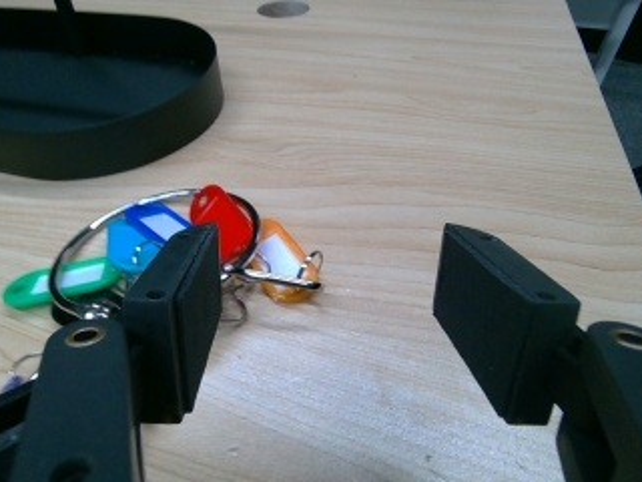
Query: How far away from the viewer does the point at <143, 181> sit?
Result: roughly 0.223m
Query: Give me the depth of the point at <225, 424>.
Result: roughly 0.136m
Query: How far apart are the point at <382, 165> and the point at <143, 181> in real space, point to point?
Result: roughly 0.126m
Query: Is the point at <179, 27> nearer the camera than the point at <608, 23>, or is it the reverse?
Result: the point at <179, 27>
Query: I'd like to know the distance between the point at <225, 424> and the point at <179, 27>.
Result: roughly 0.274m
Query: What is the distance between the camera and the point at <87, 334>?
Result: roughly 0.066m
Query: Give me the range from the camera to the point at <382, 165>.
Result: roughly 0.232m
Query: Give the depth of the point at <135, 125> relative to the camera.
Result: roughly 0.214m
